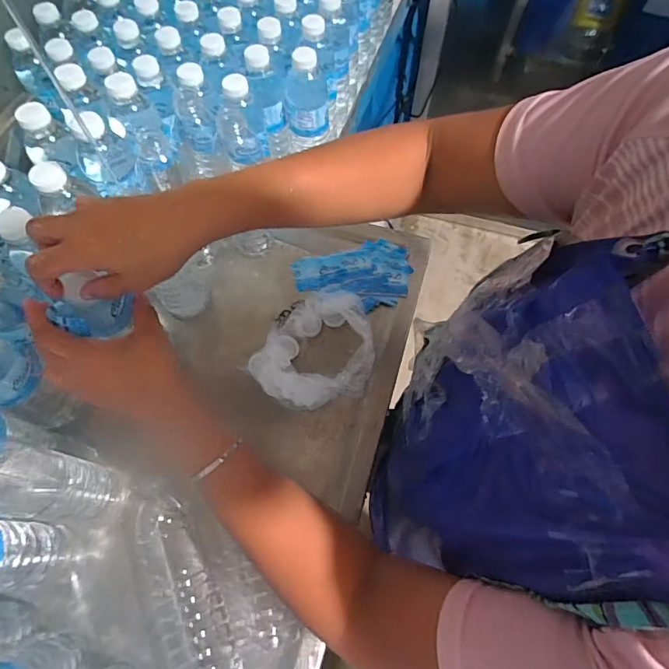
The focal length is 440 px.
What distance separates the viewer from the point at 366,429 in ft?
1.764

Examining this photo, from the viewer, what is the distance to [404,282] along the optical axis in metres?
0.610

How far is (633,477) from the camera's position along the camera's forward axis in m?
0.197

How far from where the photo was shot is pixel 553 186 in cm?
31.1

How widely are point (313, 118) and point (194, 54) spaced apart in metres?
0.208

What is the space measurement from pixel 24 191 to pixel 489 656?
0.566 m

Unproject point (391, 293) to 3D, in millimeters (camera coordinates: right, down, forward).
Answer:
(78, -56, 605)

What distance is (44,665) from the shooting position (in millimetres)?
396

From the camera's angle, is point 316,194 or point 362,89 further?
point 362,89

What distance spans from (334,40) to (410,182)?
0.457 m

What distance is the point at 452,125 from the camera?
14.68 inches

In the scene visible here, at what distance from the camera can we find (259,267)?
61.9 cm

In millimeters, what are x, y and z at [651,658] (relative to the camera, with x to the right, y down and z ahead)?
(121, 124, 169)

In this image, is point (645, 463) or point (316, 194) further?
point (316, 194)

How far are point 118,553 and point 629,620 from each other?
501 mm

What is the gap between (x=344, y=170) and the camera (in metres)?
0.371

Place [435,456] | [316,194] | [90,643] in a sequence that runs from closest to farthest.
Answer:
1. [435,456]
2. [316,194]
3. [90,643]

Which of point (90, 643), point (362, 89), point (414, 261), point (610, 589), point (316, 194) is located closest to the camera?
point (610, 589)

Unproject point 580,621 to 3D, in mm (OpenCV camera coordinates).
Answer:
(112, 131, 202)

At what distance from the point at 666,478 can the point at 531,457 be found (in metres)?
0.069

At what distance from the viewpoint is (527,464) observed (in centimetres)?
25.3

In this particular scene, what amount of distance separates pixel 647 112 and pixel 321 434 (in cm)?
41.9

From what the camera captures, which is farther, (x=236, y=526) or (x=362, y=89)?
(x=362, y=89)
